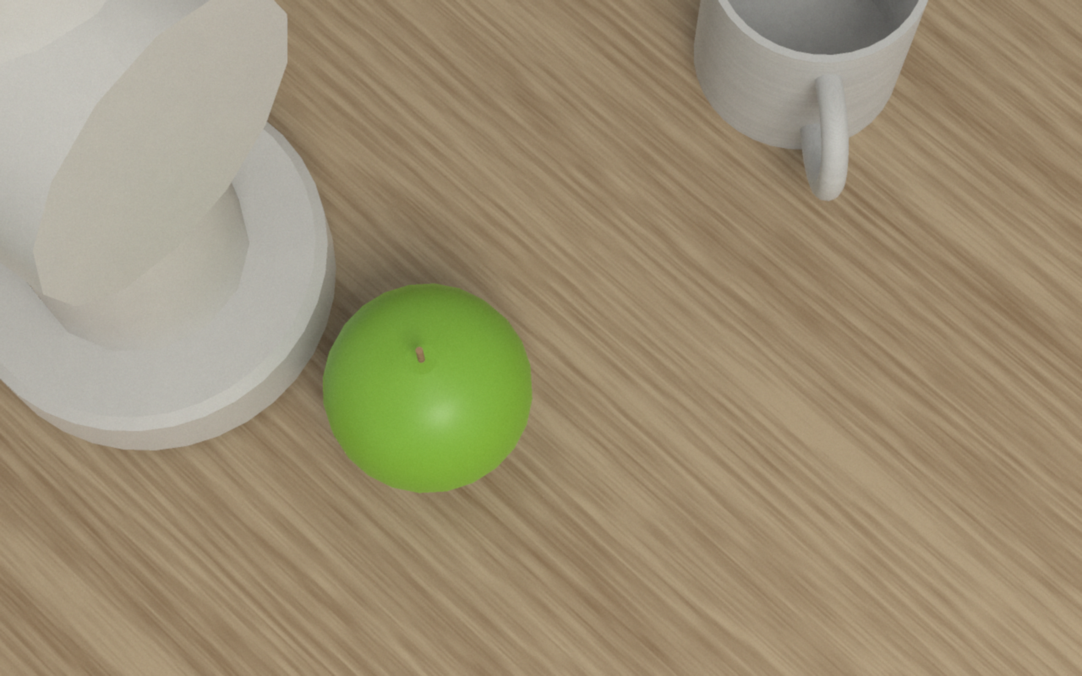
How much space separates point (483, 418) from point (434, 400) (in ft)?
0.062

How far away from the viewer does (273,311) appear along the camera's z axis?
0.674 m

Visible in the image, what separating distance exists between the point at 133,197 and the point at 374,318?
0.144 m

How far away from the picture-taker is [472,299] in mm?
655

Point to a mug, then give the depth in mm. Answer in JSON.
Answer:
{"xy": [803, 84], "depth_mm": 676}

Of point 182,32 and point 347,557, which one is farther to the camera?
point 347,557

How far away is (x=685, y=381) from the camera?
70.1 centimetres

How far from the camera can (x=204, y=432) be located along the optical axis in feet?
2.239

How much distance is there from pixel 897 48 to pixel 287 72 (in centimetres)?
23.9

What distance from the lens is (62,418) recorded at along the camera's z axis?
66.7 cm

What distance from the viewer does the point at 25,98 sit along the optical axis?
470 mm

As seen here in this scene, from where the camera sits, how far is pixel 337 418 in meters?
0.646

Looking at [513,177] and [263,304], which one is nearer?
[263,304]

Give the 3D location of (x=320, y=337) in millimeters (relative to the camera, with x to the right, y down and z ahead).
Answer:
(-83, 0, 703)

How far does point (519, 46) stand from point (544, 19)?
16 mm

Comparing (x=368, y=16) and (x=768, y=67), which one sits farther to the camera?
(x=368, y=16)

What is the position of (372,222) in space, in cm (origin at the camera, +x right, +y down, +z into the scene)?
(-6.5, -4.5, 72.2)

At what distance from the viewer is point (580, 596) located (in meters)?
0.676
